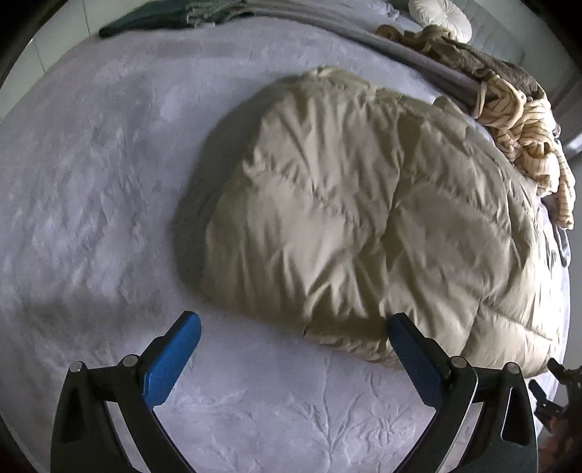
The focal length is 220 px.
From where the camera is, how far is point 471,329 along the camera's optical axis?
0.112m

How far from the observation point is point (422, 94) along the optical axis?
0.944 feet

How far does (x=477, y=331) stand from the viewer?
0.110m

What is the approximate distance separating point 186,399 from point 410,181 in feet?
0.718

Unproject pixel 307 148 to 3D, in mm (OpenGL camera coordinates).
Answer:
(10, 70, -145)

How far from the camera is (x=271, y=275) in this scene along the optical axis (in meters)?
0.124

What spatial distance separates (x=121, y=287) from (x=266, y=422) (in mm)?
139

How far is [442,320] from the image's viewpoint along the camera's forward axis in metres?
0.112

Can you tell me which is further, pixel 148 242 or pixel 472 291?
pixel 148 242

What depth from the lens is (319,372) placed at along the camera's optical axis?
0.454ft

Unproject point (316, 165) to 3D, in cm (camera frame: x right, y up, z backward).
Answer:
(1.6, 5.6, -14.5)

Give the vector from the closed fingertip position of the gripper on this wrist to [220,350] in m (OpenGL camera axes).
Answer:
(-0.047, -0.032, -0.001)

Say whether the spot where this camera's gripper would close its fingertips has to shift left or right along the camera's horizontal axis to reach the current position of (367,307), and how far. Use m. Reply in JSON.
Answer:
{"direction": "right", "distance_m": 0.041}

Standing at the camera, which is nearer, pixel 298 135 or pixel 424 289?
pixel 424 289

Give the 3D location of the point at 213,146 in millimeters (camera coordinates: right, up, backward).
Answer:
(-67, 85, -166)

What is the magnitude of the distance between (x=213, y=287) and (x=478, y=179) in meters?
0.206

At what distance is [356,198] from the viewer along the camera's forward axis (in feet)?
0.474

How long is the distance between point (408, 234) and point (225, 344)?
138 mm

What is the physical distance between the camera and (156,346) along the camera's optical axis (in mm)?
71

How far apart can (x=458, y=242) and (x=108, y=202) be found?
26.6cm

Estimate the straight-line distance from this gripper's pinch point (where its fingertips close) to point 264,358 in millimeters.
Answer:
43

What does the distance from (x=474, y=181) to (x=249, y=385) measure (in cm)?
21.9

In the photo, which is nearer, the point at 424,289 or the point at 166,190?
the point at 424,289

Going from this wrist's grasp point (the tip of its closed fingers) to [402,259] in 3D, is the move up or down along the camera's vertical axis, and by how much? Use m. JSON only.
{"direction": "up", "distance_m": 0.028}

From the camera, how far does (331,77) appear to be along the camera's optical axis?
168 millimetres
